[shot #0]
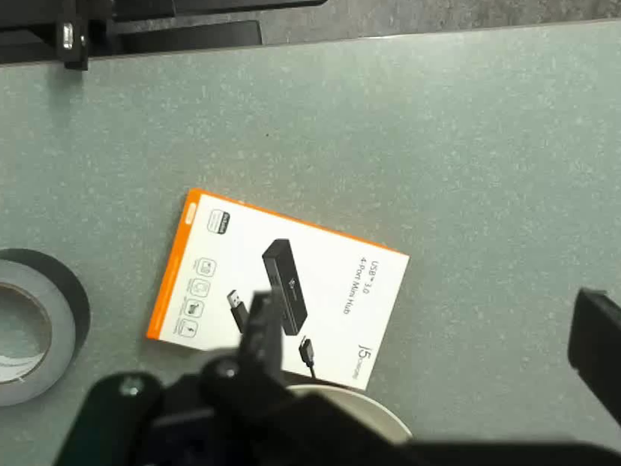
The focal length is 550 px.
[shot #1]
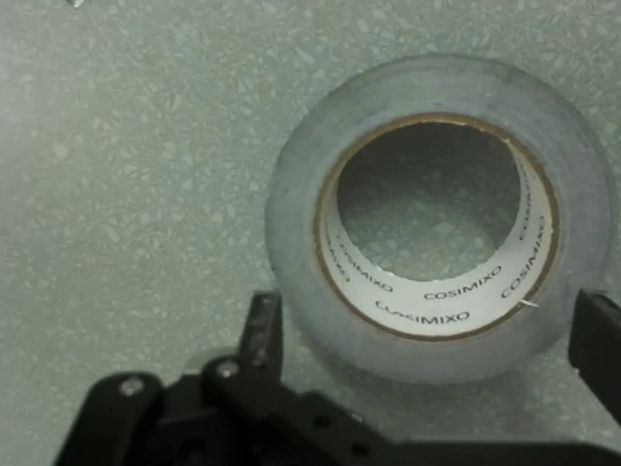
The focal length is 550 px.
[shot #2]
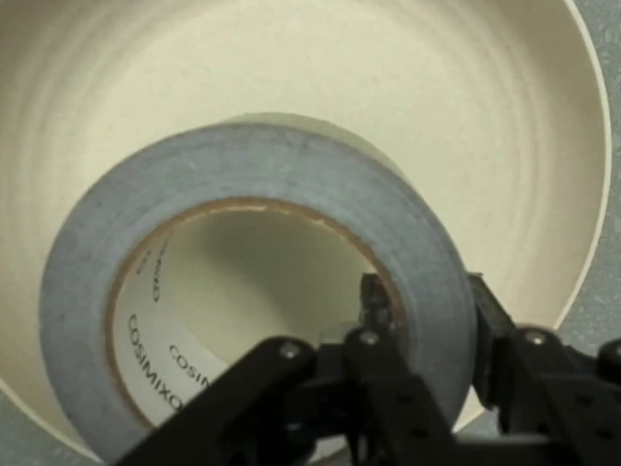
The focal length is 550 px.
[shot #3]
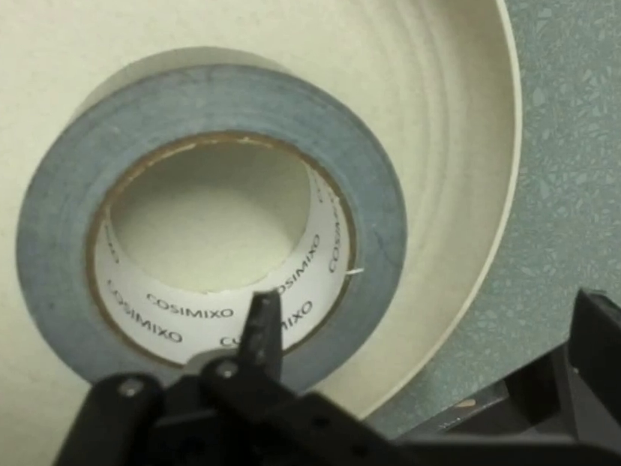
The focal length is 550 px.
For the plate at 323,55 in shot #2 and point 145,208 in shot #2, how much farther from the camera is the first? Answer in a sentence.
Measured from the camera, the plate at 323,55 in shot #2 sits behind point 145,208 in shot #2 by 7.1 cm.
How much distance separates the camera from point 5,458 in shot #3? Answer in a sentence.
Point 5,458 in shot #3 sits 19.7 cm from the camera.
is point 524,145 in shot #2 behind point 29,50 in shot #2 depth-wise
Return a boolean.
true
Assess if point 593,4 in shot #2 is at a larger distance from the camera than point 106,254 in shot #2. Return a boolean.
true
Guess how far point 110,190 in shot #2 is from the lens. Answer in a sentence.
The estimated depth of point 110,190 in shot #2 from the camera is 14.1 cm.
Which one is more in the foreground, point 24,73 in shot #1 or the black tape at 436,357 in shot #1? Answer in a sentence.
From the camera's viewpoint, the closer of point 24,73 in shot #1 and the black tape at 436,357 in shot #1 is the black tape at 436,357 in shot #1.
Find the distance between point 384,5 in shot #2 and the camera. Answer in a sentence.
The z-distance from the camera to point 384,5 in shot #2 is 20.8 cm.
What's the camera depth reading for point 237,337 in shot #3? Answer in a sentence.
Measured from the camera, point 237,337 in shot #3 is 20.8 cm away.
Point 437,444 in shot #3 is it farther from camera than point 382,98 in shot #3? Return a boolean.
false
